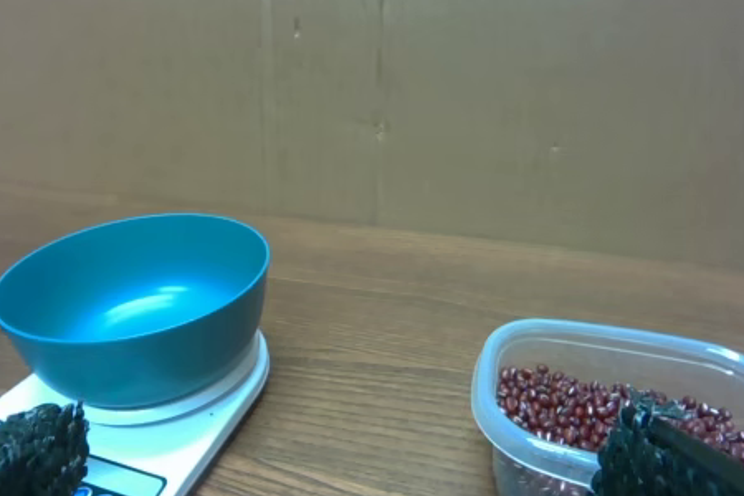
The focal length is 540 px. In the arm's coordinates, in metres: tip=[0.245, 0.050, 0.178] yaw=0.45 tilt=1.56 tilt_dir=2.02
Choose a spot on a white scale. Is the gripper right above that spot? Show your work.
White scale: at (154, 445)
Going straight down, the gripper lands: below the picture
Error right in the picture ≈ -0.115 m
Error up in the picture ≈ 0.160 m
Picture right, in the arm's axes = (cos(yaw), sin(yaw)) = (cos(0.45), sin(0.45)) = (0.900, 0.435)
Picture up, in the arm's axes = (-sin(yaw), cos(yaw)) = (-0.435, 0.900)
Move = error right * picture right + error up * picture up = -0.115 * (0.900, 0.435) + 0.160 * (-0.435, 0.900) = (-0.173, 0.094) m
New position = tip + move = (0.245, 0.050) + (-0.173, 0.094) = (0.072, 0.144) m
Length of the move = sqrt((-0.173)^2 + 0.094^2) = 0.197 m
Lined up (within 0.02 m)? 0.197 >= 0.02, so no
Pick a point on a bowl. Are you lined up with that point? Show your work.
Bowl: at (129, 305)
Going straight down, the gripper lands: below the picture
Error right in the picture ≈ -0.169 m
Error up in the picture ≈ 0.276 m
Picture right, in the arm's axes = (cos(yaw), sin(yaw)) = (cos(0.45), sin(0.45)) = (0.900, 0.435)
Picture up, in the arm's axes = (-sin(yaw), cos(yaw)) = (-0.435, 0.900)
Move = error right * picture right + error up * picture up = -0.169 * (0.900, 0.435) + 0.276 * (-0.435, 0.900) = (-0.272, 0.175) m
New position = tip + move = (0.245, 0.050) + (-0.272, 0.175) = (-0.027, 0.225) m
Length of the move = sqrt((-0.272)^2 + 0.175^2) = 0.323 m
Lined up (within 0.02 m)? 0.323 >= 0.02, so no
